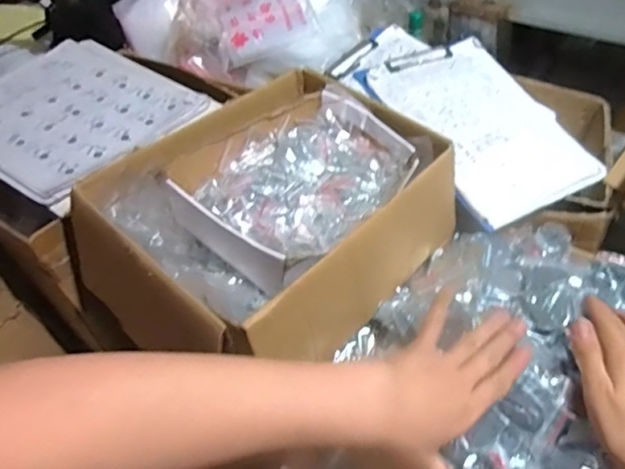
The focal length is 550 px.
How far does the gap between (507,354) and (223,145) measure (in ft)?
1.176

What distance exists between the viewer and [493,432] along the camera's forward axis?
0.469 meters

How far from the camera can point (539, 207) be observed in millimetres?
635

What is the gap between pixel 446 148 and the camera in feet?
1.913

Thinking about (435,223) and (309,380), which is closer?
(309,380)

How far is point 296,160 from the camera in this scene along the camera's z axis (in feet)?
2.027

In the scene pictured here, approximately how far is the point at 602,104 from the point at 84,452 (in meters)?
0.767

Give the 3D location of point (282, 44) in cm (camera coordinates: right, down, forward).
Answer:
(-3.8, -27.7, 80.3)

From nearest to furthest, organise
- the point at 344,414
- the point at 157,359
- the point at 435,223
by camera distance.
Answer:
1. the point at 157,359
2. the point at 344,414
3. the point at 435,223

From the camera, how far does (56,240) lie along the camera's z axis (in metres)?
0.600

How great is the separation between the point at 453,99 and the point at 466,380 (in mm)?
429

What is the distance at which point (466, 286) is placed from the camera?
1.778 feet

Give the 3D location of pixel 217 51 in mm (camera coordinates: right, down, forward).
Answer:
(-132, -267, 819)

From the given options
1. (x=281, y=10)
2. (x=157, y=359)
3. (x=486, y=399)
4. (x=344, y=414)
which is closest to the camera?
(x=157, y=359)

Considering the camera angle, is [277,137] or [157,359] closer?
[157,359]

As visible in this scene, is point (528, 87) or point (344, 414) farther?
point (528, 87)

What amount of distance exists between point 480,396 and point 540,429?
6.6 cm

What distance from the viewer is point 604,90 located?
2.993 ft

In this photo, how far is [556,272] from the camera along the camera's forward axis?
1.760 feet

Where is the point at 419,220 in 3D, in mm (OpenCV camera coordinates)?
(115, -15, 564)

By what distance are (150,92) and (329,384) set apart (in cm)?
49.3

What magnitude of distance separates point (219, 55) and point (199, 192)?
31.8 centimetres

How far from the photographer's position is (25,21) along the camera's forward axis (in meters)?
1.243
